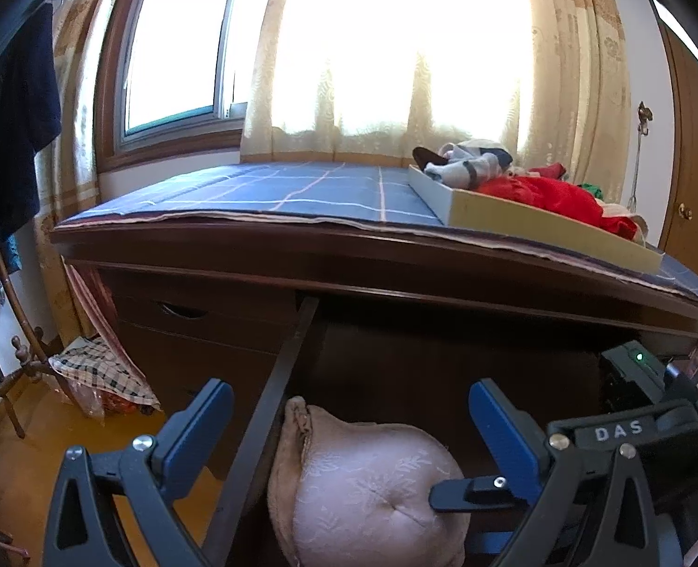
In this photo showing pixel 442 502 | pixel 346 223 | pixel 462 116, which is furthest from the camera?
pixel 462 116

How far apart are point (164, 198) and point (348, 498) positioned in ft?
1.14

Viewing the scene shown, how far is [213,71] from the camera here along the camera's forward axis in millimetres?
708

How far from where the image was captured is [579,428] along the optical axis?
6.9 cm

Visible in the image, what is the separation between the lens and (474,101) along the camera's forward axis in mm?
573

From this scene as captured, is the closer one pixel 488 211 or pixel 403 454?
pixel 403 454

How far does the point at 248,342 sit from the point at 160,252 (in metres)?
0.14

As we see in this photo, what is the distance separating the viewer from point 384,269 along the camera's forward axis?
207mm

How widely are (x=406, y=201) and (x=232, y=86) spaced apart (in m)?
0.86

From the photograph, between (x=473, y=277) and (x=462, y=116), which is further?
(x=462, y=116)

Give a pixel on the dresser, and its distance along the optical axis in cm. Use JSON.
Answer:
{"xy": [312, 256], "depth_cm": 20.8}

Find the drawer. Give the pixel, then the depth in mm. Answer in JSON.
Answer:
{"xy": [452, 378], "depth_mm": 269}

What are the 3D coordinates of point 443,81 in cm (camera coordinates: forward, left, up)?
(56.1, -23.6, 51.3)

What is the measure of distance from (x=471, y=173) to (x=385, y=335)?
20.0 cm

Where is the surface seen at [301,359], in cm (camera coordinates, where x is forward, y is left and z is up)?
(19.5, 3.3, -5.4)

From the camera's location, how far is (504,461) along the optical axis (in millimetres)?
71

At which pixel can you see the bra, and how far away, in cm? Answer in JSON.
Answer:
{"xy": [372, 504], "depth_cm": 10.3}

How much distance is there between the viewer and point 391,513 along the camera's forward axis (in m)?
0.10

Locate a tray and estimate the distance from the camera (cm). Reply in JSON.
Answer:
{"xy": [545, 226], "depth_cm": 19.2}

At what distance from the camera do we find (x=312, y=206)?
0.753 ft

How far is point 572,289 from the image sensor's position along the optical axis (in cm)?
18.7
